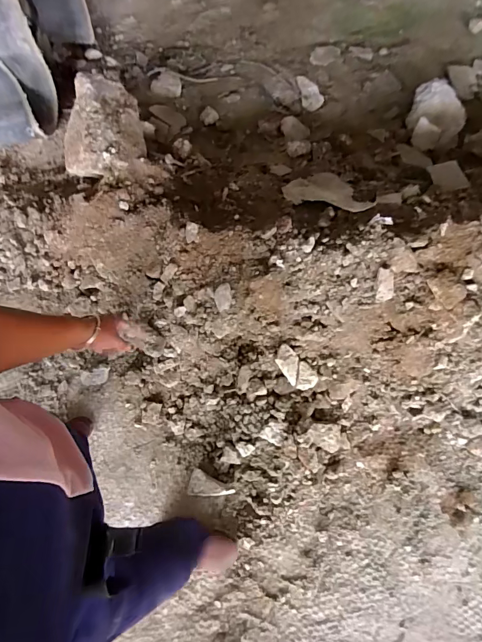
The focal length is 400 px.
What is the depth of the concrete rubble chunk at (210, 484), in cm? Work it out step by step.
Endpoints: (193, 469), (234, 493)
Physical span: about 14.9 cm
Span in pixels = sqrt((234 - 193)^2 + (493 - 469)^2) = 48 px
Depth = focal length * physical span / span in pixels = 400 * 14.9 / 48 = 124.2 cm
